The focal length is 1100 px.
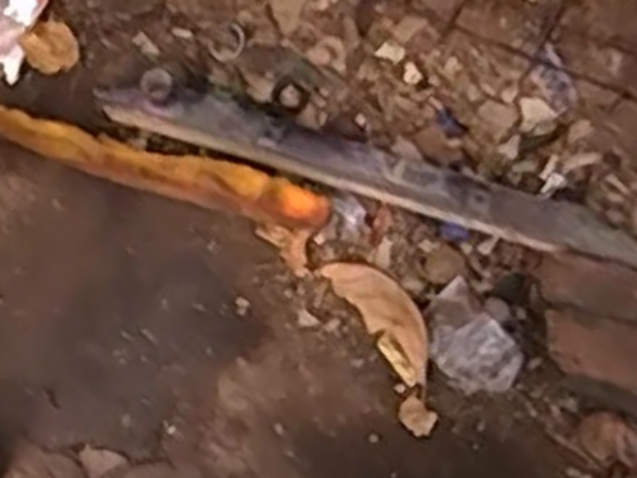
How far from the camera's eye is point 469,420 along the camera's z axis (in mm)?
1117

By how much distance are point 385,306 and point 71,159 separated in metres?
0.359

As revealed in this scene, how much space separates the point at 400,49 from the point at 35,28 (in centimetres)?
40.2

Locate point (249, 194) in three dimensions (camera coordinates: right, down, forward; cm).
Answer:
(-7.0, -4.4, 112.9)

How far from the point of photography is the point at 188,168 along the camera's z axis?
3.719 ft

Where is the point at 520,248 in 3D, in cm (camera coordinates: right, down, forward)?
(20.2, 1.2, 116.0)

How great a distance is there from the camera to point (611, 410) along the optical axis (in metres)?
1.101

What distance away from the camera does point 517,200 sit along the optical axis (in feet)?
3.636

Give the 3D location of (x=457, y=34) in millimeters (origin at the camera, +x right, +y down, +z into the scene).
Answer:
(136, -203, 1172)

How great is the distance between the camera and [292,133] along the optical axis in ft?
3.755

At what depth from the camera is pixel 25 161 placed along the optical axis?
1.190m

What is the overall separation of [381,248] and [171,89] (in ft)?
0.888

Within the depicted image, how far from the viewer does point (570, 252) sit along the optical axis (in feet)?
3.591

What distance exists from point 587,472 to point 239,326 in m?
0.376

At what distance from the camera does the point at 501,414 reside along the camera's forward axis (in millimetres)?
1117

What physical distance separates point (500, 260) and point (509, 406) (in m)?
0.152

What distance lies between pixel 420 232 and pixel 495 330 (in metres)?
0.130

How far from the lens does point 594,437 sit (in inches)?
43.85
